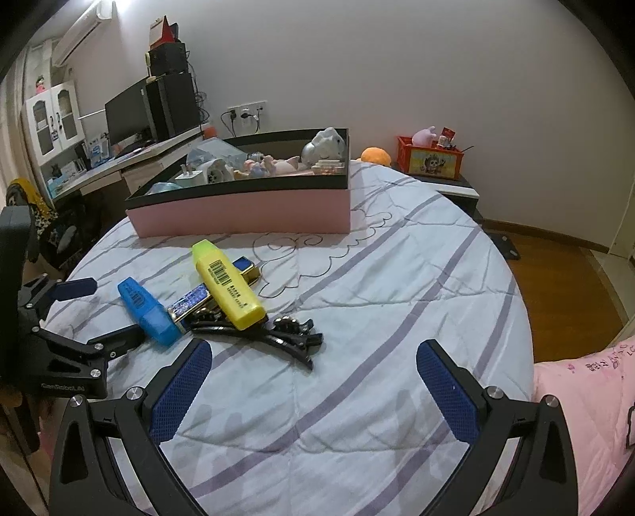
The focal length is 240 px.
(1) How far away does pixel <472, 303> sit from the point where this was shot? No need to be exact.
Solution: The depth is 6 inches.
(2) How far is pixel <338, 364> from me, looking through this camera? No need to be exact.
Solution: About 5 inches from the camera.
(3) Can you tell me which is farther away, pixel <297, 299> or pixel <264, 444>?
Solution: Probably pixel <297, 299>.
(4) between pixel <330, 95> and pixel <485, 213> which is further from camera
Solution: Pixel <485, 213> is deeper.
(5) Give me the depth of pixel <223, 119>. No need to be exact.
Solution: 46 inches.
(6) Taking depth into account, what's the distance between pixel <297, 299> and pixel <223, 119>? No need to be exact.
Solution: approx 58 inches
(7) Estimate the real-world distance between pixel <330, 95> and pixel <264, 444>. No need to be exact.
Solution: Close to 55 inches.
